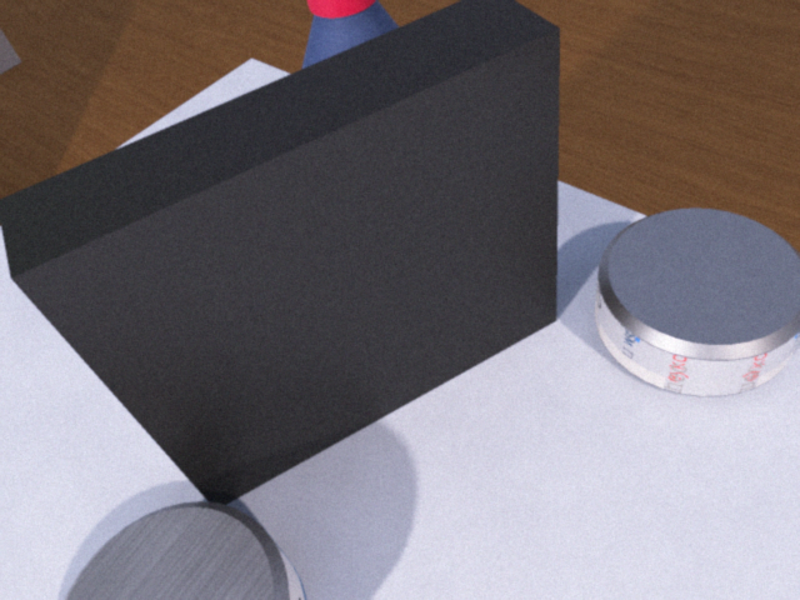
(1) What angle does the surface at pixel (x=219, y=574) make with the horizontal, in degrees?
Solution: 0
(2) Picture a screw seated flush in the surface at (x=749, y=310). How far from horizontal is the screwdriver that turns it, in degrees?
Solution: 90
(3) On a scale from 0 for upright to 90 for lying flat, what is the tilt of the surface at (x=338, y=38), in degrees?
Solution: 27
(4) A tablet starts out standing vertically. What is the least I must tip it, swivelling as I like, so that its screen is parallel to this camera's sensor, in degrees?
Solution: 49
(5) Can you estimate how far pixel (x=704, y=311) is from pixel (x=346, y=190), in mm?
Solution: 156
